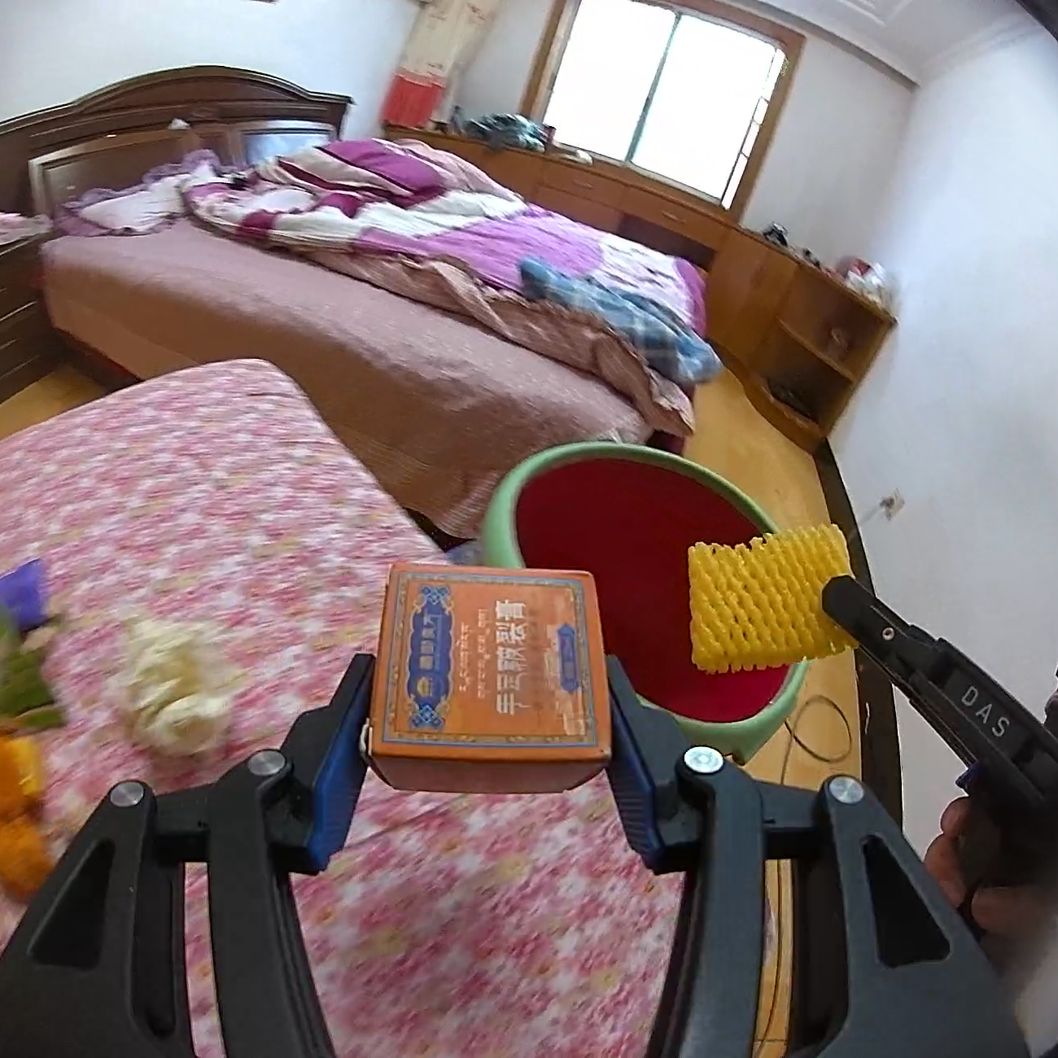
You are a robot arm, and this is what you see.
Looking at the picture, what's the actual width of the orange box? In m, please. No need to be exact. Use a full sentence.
The orange box is approximately 0.05 metres in width.
